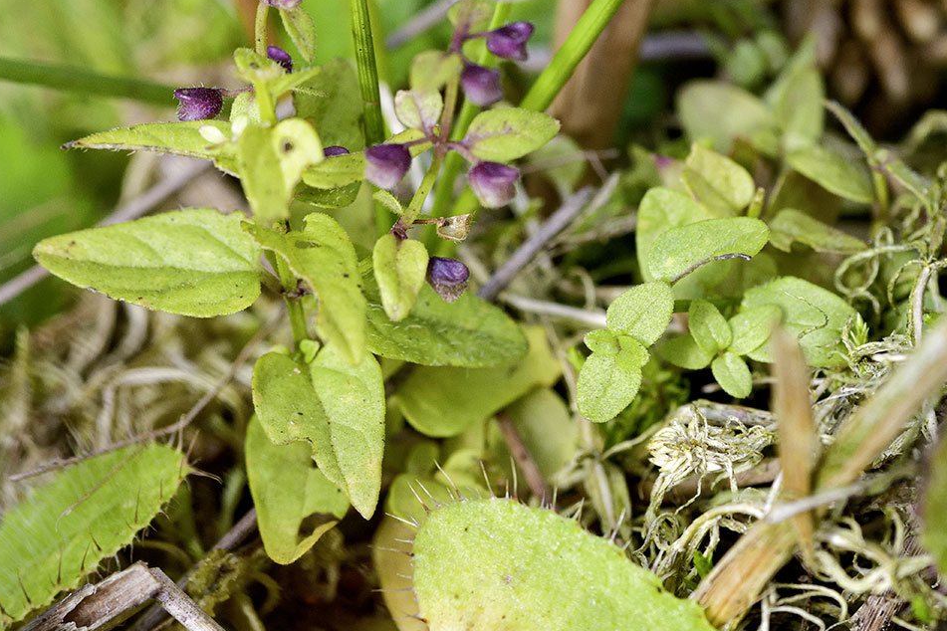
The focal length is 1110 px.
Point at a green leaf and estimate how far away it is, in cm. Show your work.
Location: (162, 262)
Endpoints: (34, 255), (258, 267)
Size in the image = √((258 − 34)² + (267 − 255)²) = 224 px
True size ≈ 2.0 cm
Depth = focal length × true size ÷ size in the image = 1110 × 2.0 ÷ 224 = 9.9 cm
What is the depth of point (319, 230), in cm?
9.6
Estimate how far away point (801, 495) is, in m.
0.09
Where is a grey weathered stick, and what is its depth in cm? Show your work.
Location: (536, 243)
Endpoints: (481, 298), (591, 186)
Size in the image = √((591 − 481)² + (298 − 186)²) = 157 px
True size ≈ 1.7 cm
Depth = focal length × true size ÷ size in the image = 1110 × 1.7 ÷ 157 = 12.0 cm
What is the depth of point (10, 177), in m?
0.16
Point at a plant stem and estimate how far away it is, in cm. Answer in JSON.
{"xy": [362, 41], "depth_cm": 10.0}
